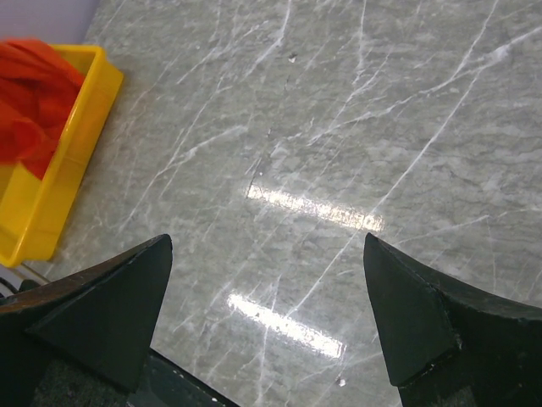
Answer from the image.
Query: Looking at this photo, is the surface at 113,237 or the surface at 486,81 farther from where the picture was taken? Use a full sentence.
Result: For the surface at 113,237 versus the surface at 486,81, the deeper object is the surface at 113,237.
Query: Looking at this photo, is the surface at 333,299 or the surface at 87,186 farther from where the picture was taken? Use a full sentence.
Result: For the surface at 333,299 versus the surface at 87,186, the deeper object is the surface at 87,186.
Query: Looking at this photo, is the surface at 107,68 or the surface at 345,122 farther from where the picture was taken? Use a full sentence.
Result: For the surface at 107,68 versus the surface at 345,122, the deeper object is the surface at 107,68.
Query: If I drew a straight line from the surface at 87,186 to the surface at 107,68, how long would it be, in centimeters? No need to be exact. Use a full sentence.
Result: Between the surface at 87,186 and the surface at 107,68, the distance is 20 cm.
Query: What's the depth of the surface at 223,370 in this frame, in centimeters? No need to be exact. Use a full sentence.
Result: The range from the camera to the surface at 223,370 is 37 cm.
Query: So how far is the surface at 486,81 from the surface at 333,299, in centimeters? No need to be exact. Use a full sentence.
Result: The direct distance between the surface at 486,81 and the surface at 333,299 works out to 27 cm.
